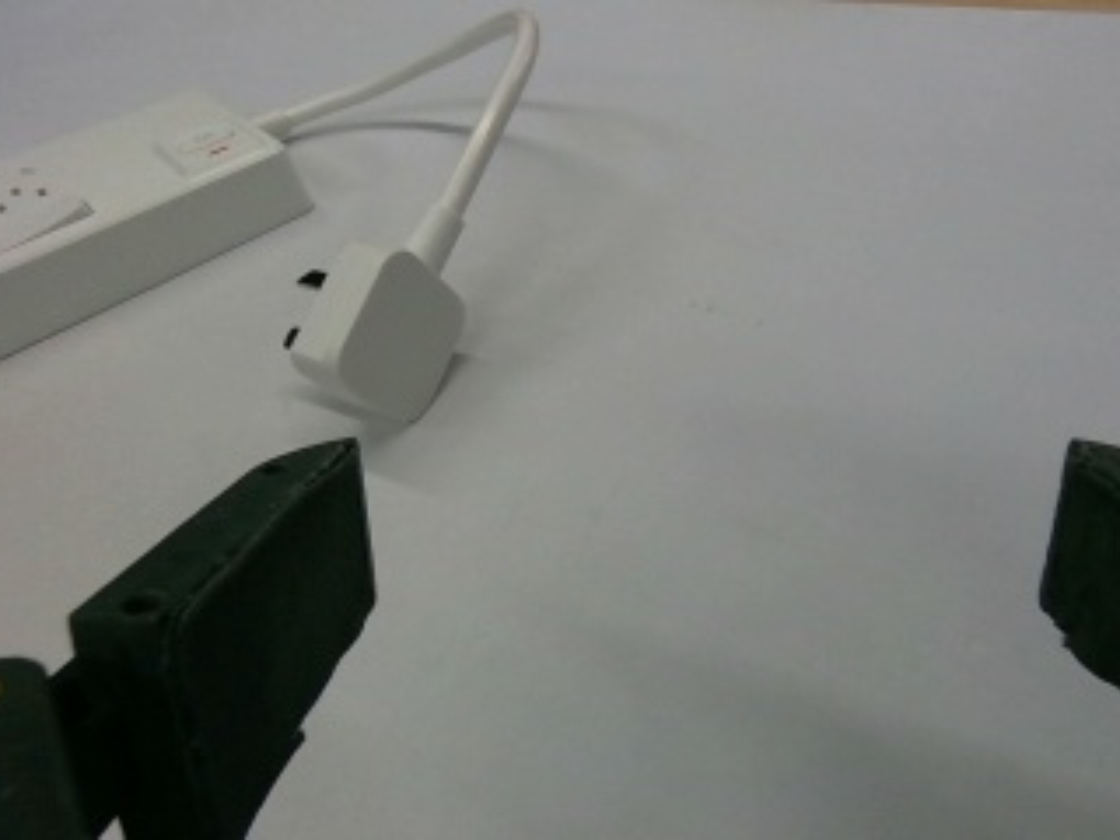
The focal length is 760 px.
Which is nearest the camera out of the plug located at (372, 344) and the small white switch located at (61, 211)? the plug
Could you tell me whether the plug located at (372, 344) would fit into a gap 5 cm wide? yep
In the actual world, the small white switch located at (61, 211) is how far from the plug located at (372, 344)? approx. 0.143 m
